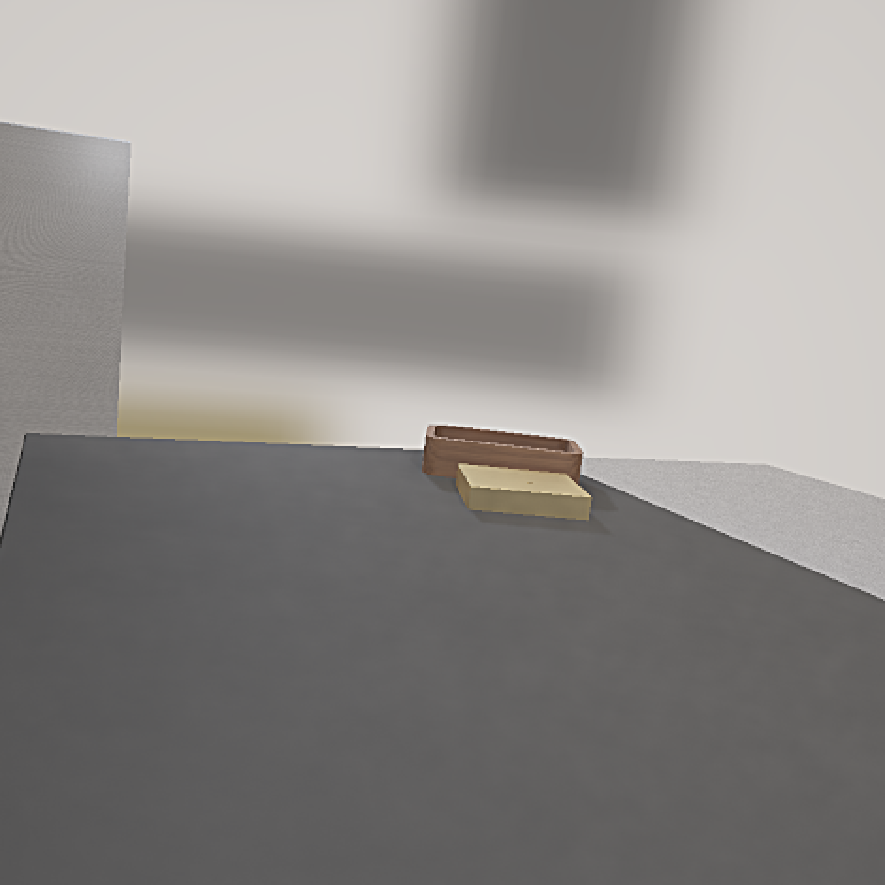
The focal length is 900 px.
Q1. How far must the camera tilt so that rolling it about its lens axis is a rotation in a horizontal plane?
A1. Around 81 deg

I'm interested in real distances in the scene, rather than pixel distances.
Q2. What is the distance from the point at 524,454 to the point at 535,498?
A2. Around 12.8 centimeters

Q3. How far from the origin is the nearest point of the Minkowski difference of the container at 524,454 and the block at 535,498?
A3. Around 2.0 centimeters

